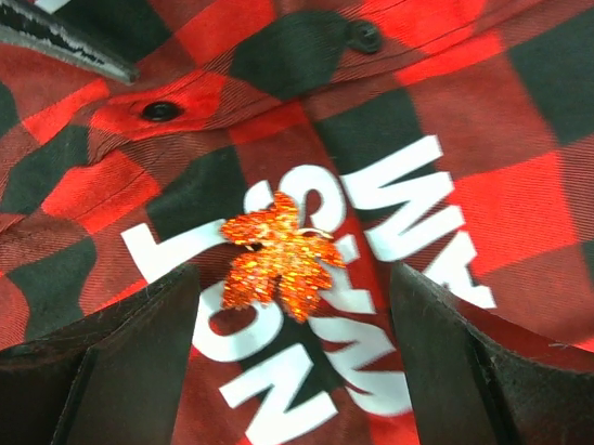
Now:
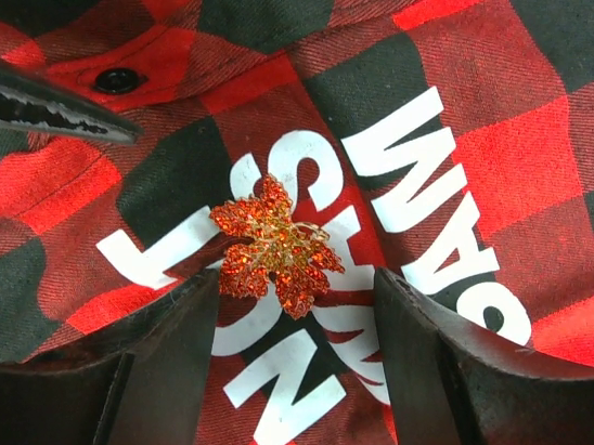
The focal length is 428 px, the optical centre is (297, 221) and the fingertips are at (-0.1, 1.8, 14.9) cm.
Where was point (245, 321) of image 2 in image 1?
[244, 332]
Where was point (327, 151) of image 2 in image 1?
[330, 184]
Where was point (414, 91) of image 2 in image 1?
[410, 138]
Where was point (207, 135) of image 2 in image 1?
[228, 162]
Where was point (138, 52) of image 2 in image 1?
[180, 90]
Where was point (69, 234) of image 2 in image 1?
[115, 235]
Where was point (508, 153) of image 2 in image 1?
[501, 199]
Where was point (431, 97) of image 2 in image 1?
[428, 145]
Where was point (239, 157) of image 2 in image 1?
[254, 183]
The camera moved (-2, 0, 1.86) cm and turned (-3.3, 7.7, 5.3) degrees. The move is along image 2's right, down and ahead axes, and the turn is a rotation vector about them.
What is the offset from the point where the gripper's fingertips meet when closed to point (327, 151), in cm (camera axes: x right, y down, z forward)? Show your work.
In image 1: (330, 184)
Lens distortion: small
Without the rotation = (330, 184) rotated by (3.3, -7.7, -5.3) degrees = (268, 159)
Parallax in x = 268 - 327 = -59 px
Pixels from centre = 268 - 297 = -29 px
Depth = (focal length × move right - pixels from centre × move ahead) / parallax = (428 × (-2) - (-29) × 1.86) / (-59) = (-856 - (-53.94)) / (-59) = -802.06 / (-59) = 13.6 cm
Right of the camera = (x - centre x) × depth / focal length = (327 - 297) × 13.6 / 428 = 1.0 cm
Down from the camera = (y - centre y) × depth / focal length = (151 - 221) × 13.6 / 428 = -2.2 cm
From the fingertips = (right, down, depth) - fingertips = (1.0, -2.2, 13.6) - (-0.1, 1.8, 14.9) = (1.1, -4.0, -1.3) cm
Between the fingers? no
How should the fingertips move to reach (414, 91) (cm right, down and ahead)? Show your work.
In image 1: (410, 138)
Lens distortion: small
Without the rotation = (410, 138) rotated by (3.3, -7.7, -5.3) degrees = (342, 107)
Parallax in x = 342 - 414 = -72 px
Pixels from centre = 342 - 297 = 45 px
Depth = (focal length × move right - pixels from centre × move ahead) / parallax = (428 × (-2) - 45 × 1.86) / (-72) = (-856 - 83.7) / (-72) = -939.7 / (-72) = 13.1 cm
Right of the camera = (x - centre x) × depth / focal length = (414 - 297) × 13.1 / 428 = 3.6 cm
Down from the camera = (y - centre y) × depth / focal length = (91 - 221) × 13.1 / 428 = -4.0 cm
From the fingertips = (right, down, depth) - fingertips = (3.6, -4.0, 13.1) - (-0.1, 1.8, 14.9) = (3.7, -5.8, -1.8) cm
Between the fingers? no
